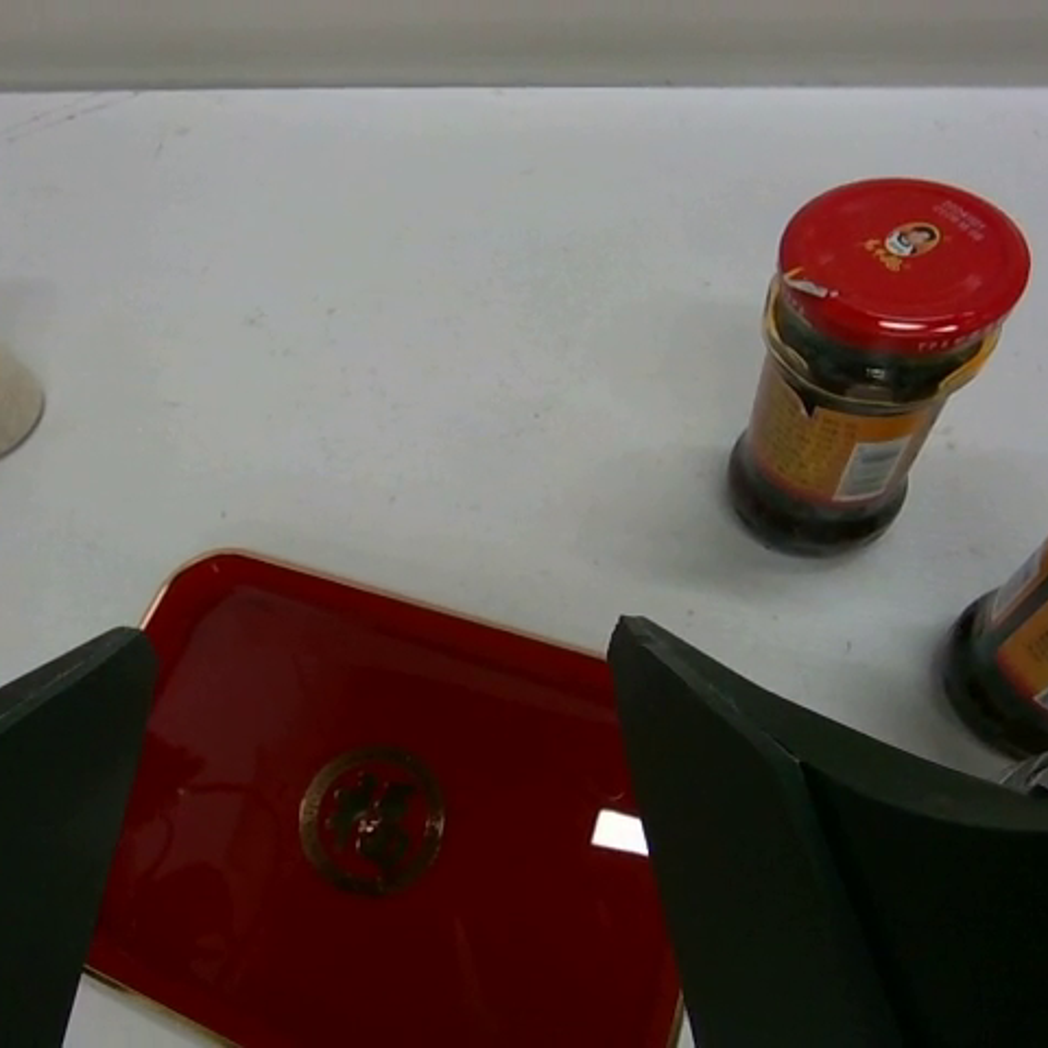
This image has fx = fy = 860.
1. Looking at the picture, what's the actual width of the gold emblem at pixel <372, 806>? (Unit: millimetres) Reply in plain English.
Width-wise, the gold emblem at pixel <372, 806> comes in at 55 mm.
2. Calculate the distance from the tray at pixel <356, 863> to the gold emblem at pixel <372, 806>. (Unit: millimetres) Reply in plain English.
In the real scene, the tray at pixel <356, 863> and the gold emblem at pixel <372, 806> are separated by 21 mm, point to point.
